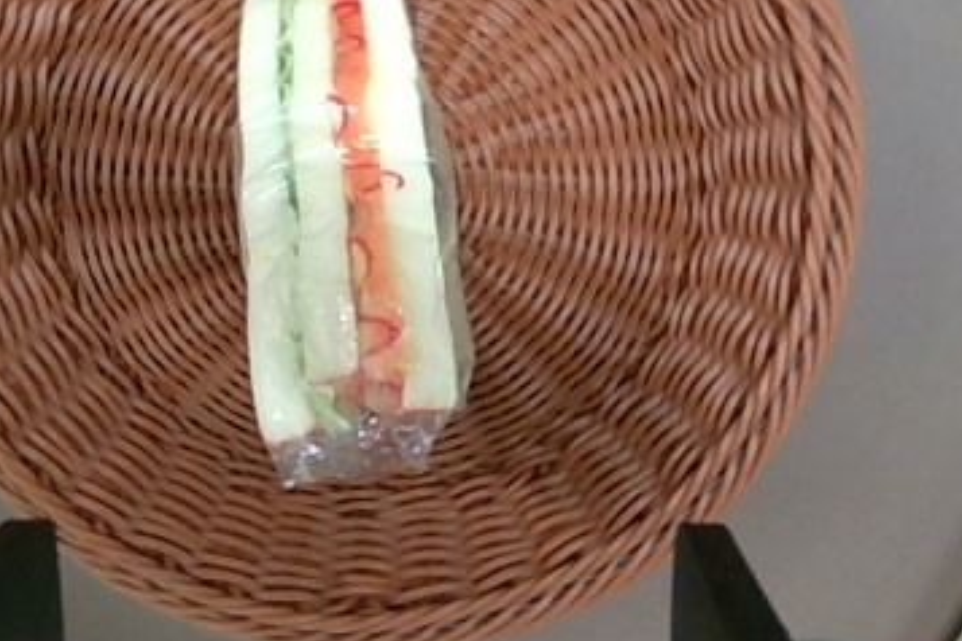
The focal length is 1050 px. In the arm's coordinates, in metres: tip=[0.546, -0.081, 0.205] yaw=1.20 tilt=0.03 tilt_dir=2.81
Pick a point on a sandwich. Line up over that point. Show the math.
Sandwich: pixel (351, 206)
Where the gripper would land: (397, 386)
Offset right in the image ≈ -0.012 m
Offset up in the image ≈ 0.038 m
Image right, in the arm's axes = (cos(yaw), sin(yaw)) = (cos(1.20), sin(1.20)) = (0.362, 0.932)
Image up, in the arm's axes = (-sin(yaw), cos(yaw)) = (-0.932, 0.362)
Move = offset right × image right + offset up × image up = -0.012 × (0.362, 0.932) + 0.038 × (-0.932, 0.362) = (-0.040, 0.003) m
Target = tip + move = (0.546, -0.081) + (-0.040, 0.003) = (0.506, -0.078) m
Length of the move = √((-0.040)² + 0.003²) = 0.040 m
Lined up already (within 0.02 m)? 0.040 ≥ 0.02, so no
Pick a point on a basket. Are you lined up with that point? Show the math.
Basket: pixel (71, 222)
Where the gripper would land: (397, 386)
Offset right in the image ≈ -0.113 m
Offset up in the image ≈ 0.021 m
Image right, in the arm's axes = (cos(yaw), sin(yaw)) = (cos(1.20), sin(1.20)) = (0.362, 0.932)
Image up, in the arm's axes = (-sin(yaw), cos(yaw)) = (-0.932, 0.362)
Move = offset right × image right + offset up × image up = -0.113 × (0.362, 0.932) + 0.021 × (-0.932, 0.362) = (-0.060, -0.098) m
Target = tip + move = (0.546, -0.081) + (-0.060, -0.098) = (0.486, -0.179) m
Length of the move = √((-0.060)² + (-0.098)²) = 0.115 m
Lined up (within 0.02 m)? 0.115 ≥ 0.02, so no
